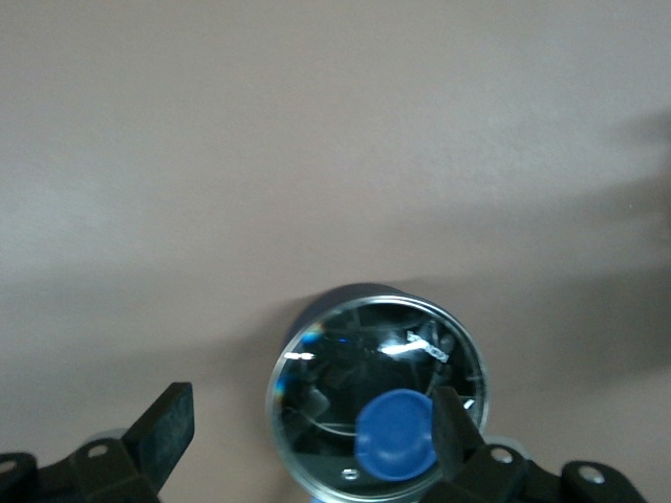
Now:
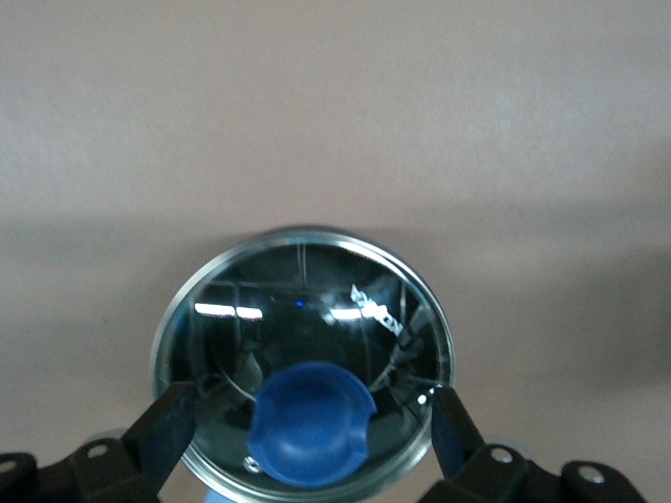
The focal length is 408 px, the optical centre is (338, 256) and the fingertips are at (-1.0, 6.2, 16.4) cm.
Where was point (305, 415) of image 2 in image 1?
[392, 429]
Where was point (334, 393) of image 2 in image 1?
[411, 410]
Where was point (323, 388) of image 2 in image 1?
[403, 408]
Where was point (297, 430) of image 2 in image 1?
[388, 440]
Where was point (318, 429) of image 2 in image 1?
[402, 437]
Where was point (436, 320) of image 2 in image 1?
[468, 346]
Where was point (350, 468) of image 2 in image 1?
[430, 464]
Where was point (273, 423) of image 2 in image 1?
[373, 438]
